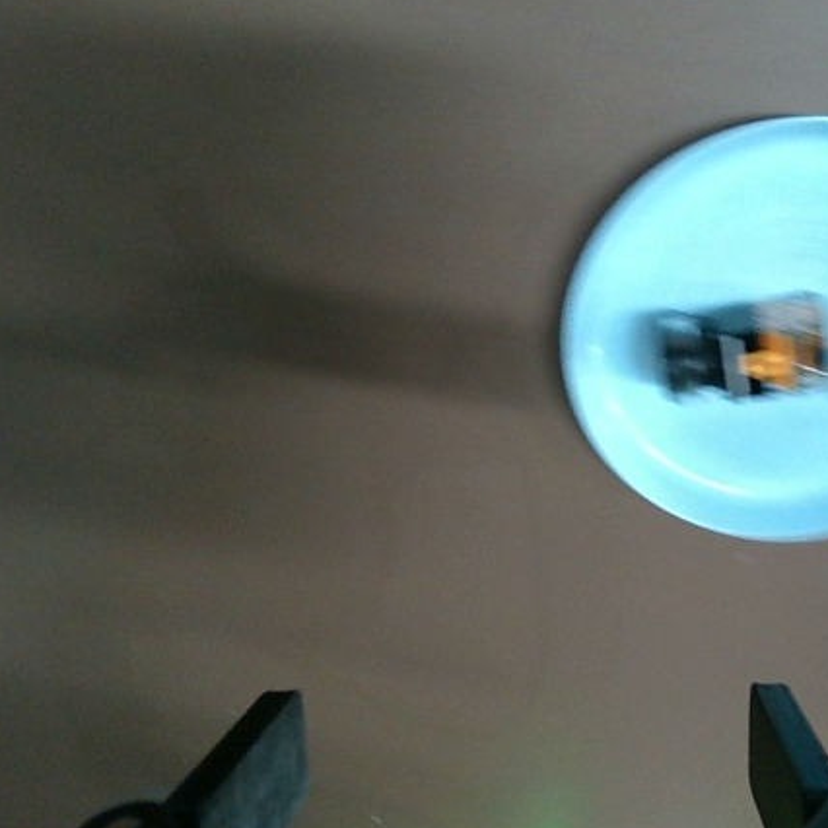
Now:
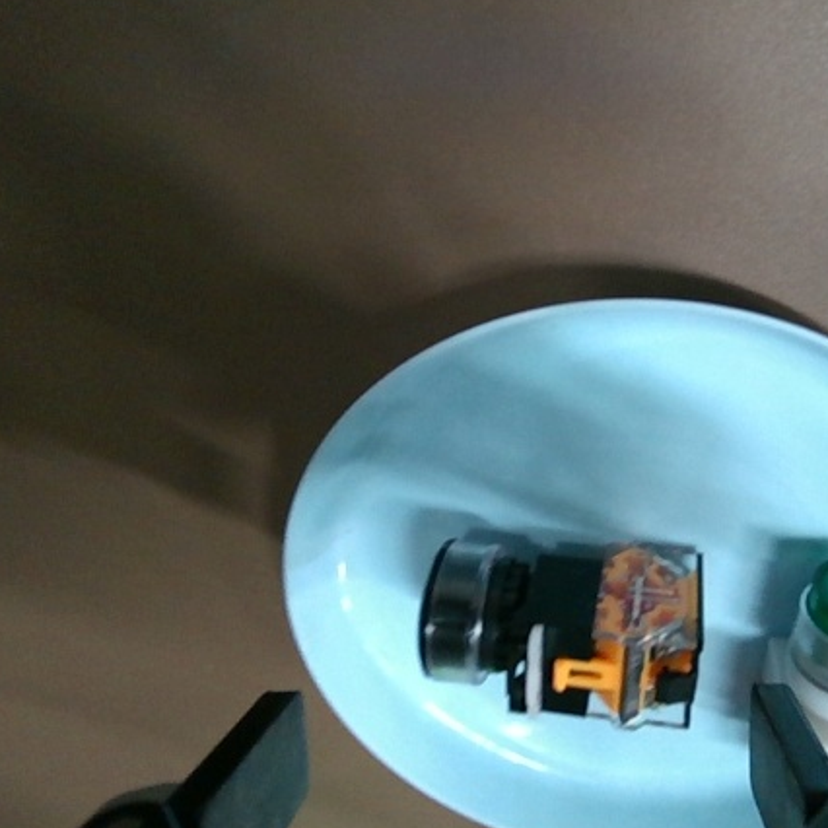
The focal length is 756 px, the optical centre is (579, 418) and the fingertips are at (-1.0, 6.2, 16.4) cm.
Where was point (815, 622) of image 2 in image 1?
out of view
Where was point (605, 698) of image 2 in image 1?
[778, 382]
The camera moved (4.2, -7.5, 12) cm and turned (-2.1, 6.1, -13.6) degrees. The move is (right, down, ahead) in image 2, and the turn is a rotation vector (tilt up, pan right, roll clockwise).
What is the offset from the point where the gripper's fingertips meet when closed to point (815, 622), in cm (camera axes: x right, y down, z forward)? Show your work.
Same point in image 1: out of view, so can't triangulate
Estimated depth ≈ 17.5 cm
Right of the camera = (x - centre x) · depth / focal length = (815 - 579) · 17.5 / 756 = 5.5 cm
Down from the camera = (y - centre y) · depth / focal length = (622 - 418) · 17.5 / 756 = 4.7 cm
Offset = (right, down, depth) - fingertips = (5.5, 4.7, 17.5) - (-1.0, 6.2, 16.4) = (6.5, -1.5, 1.1) cm
Between the fingers? no
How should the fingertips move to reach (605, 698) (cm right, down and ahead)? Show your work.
Same point in image 1: (778, 382)
Lens distortion: small
With the camera's turn undone = (778, 382) rotated by (2.1, -6.1, 13.6) degrees = (701, 393)
Disparity in y = 393 - 698 = -305 px
Pixels from centre = 393 - 418 = -25 px
Depth = (focal length · move down - pixels from centre · move ahead) / disparity = (756 · (-7.5) - (-25) · 12) / (-305) = (-5670 - (-300)) / (-305) = -5370 / (-305) = 17.6 cm
Right of the camera = (x - centre x) · depth / focal length = (605 - 579) · 17.6 / 756 = 0.6 cm
Down from the camera = (y - centre y) · depth / focal length = (698 - 418) · 17.6 / 756 = 6.5 cm
Offset = (right, down, depth) - fingertips = (0.6, 6.5, 17.6) - (-1.0, 6.2, 16.4) = (1.6, 0.3, 1.2) cm
Between the fingers? maybe
